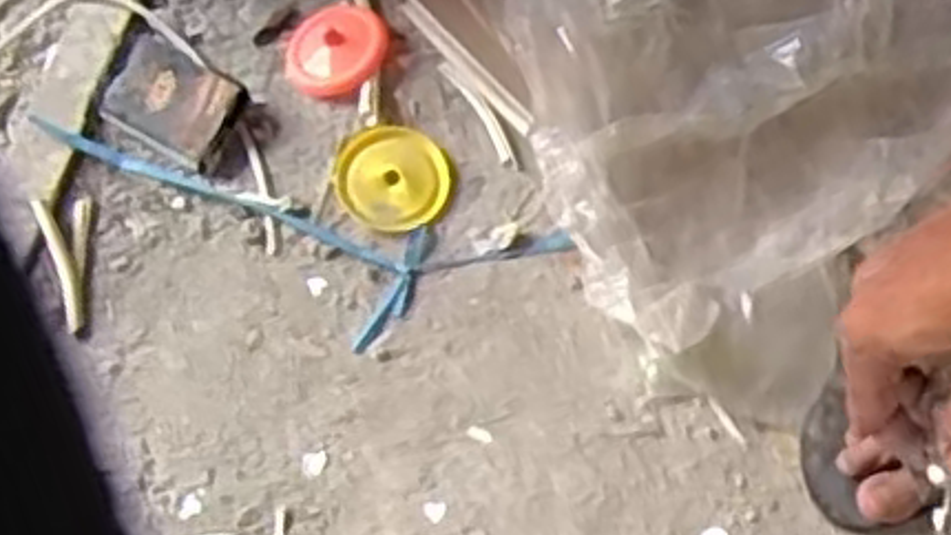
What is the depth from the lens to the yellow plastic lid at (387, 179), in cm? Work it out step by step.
Edges: (333, 179), (456, 179)
Actual span across the view ≈ 9.1 cm
Apparent span = 456 − 333 = 123 px
Focal length ≈ 1280 px
Distance from the camera = focal length × actual span / apparent span = 1280 × 9.1 / 123 = 94.7 cm
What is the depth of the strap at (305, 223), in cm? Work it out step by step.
Edges: (43, 129), (569, 240)
Actual span across the view ≈ 38.3 cm
Apparent span = √((569 − 43)² + (240 − 129)²) = 538 px
Distance from the camera = focal length × actual span / apparent span = 1280 × 38.3 / 538 = 91.1 cm
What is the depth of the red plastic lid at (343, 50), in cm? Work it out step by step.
Edges: (284, 50), (391, 50)
Actual span across the view ≈ 8.0 cm
Apparent span = 391 − 284 = 107 px
Distance from the camera = focal length × actual span / apparent span = 1280 × 8.0 / 107 = 95.7 cm
